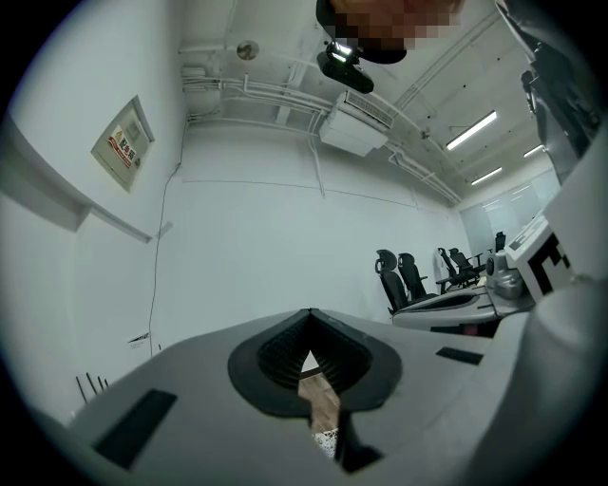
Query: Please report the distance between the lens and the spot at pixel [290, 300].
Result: Approx. 1.24 metres
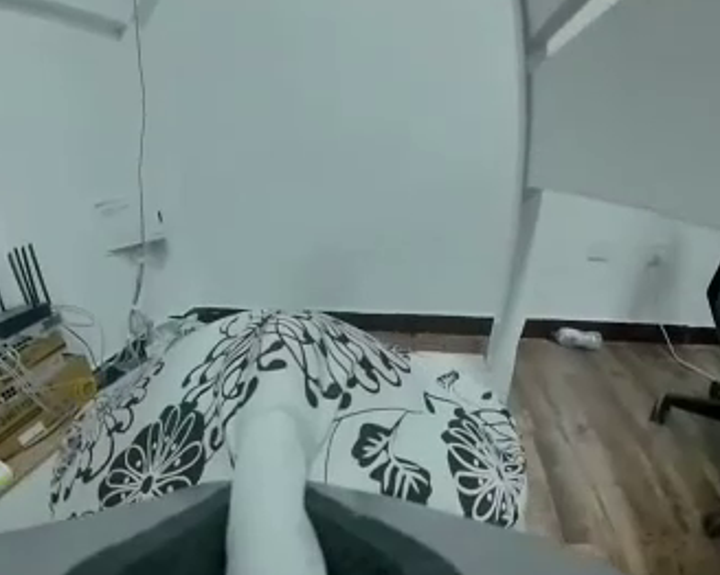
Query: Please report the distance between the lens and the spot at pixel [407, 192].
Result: Approx. 1.20 metres
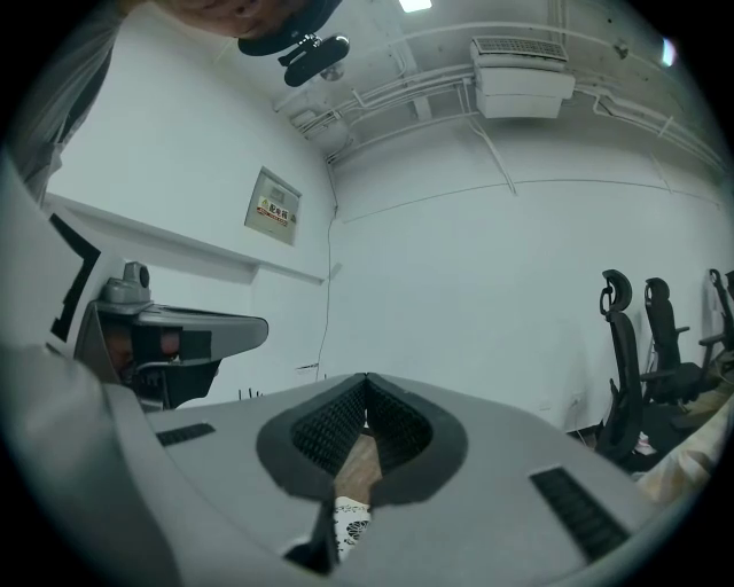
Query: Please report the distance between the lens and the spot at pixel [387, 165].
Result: Approx. 1.53 metres
